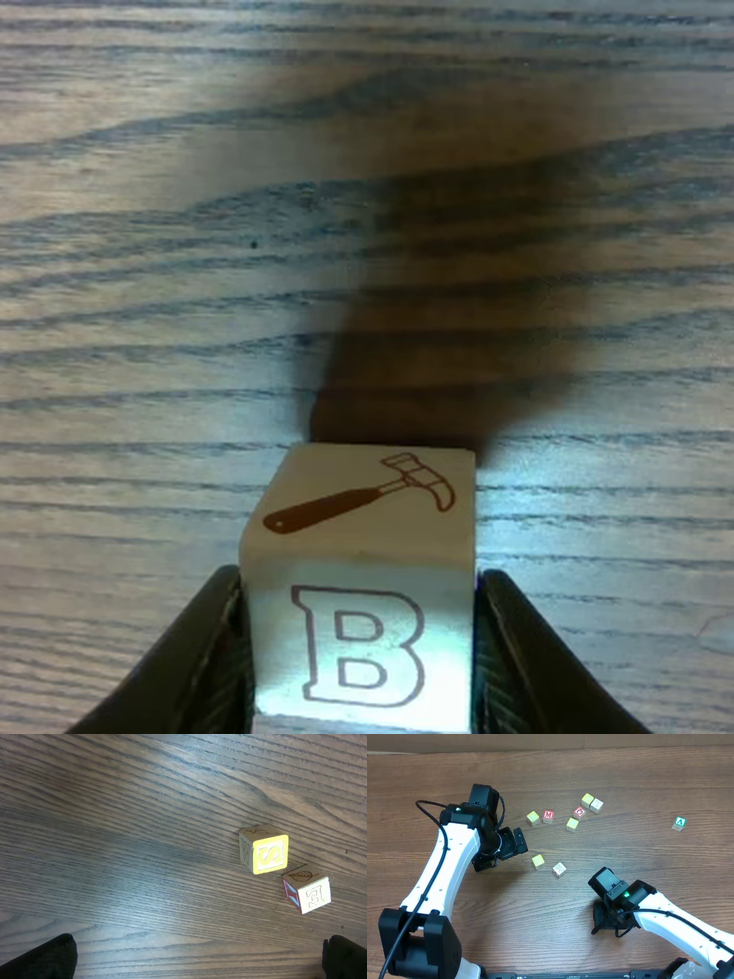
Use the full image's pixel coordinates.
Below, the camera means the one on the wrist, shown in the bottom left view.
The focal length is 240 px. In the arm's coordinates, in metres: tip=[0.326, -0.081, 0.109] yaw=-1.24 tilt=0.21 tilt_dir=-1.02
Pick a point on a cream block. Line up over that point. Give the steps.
Cream block: pixel (307, 893)
Spot straight below the gripper: (166, 847)
Offset right in the image: about 0.121 m
Offset up in the image: about -0.041 m
Image right, in the arm's axes = (cos(yaw), sin(yaw)) = (cos(-1.24), sin(-1.24)) = (0.325, -0.946)
Image up, in the arm's axes = (-sin(yaw), cos(yaw)) = (0.946, 0.325)
Move = offset right * image right + offset up * image up = 0.121 * (0.325, -0.946) + (-0.041) * (0.946, 0.325) = (0.001, -0.128) m
Goal = tip + move = (0.326, -0.081) + (0.001, -0.128) = (0.327, -0.209) m
Length of the move = sqrt(0.001^2 + (-0.128)^2) = 0.128 m
Lined up to begin with (within 0.02 m)? 0.128 >= 0.02, so no
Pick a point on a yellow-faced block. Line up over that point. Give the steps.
Yellow-faced block: pixel (264, 852)
Spot straight below the gripper: (166, 847)
Offset right in the image: about 0.073 m
Offset up in the image: about 0.003 m
Image right, in the arm's axes = (cos(yaw), sin(yaw)) = (cos(-1.24), sin(-1.24)) = (0.325, -0.946)
Image up, in the arm's axes = (-sin(yaw), cos(yaw)) = (0.946, 0.325)
Move = offset right * image right + offset up * image up = 0.073 * (0.325, -0.946) + 0.003 * (0.946, 0.325) = (0.027, -0.068) m
Goal = tip + move = (0.326, -0.081) + (0.027, -0.068) = (0.353, -0.149) m
Length of the move = sqrt(0.027^2 + (-0.068)^2) = 0.073 m
Lined up to begin with (within 0.02 m)? 0.073 >= 0.02, so no
